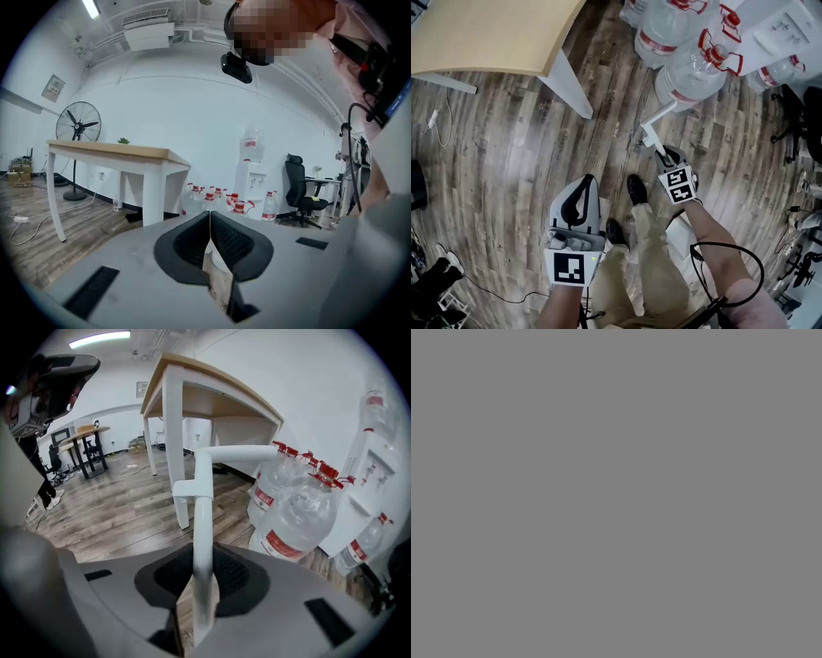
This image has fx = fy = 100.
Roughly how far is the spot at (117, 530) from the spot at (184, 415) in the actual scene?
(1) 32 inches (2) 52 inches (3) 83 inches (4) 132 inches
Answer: 2
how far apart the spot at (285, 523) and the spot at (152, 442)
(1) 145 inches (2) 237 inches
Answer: 1
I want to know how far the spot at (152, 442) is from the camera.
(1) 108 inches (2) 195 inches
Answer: 1
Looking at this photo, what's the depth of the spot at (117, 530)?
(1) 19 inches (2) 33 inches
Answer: 1
